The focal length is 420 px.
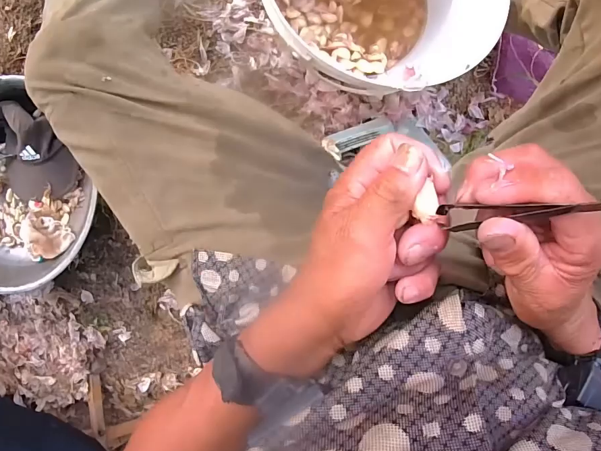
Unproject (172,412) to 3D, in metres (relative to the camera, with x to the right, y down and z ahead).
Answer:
(-0.098, 0.141, 0.284)

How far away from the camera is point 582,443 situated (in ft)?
0.54

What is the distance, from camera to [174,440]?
276mm

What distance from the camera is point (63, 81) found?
0.34 metres

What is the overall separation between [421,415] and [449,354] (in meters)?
0.06

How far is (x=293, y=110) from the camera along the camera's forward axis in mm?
662

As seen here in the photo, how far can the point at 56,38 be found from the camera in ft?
1.10

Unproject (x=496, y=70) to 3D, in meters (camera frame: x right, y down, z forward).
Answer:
(0.364, -0.299, 0.679)

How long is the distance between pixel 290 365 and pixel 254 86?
531 mm

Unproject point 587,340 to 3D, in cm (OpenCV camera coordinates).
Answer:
(21.3, 7.5, 24.4)

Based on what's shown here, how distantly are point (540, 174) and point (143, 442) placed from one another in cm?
33.7

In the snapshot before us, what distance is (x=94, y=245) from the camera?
2.520ft

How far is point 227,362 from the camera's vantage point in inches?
10.19

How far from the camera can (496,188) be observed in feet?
0.64

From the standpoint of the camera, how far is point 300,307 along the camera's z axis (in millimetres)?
237
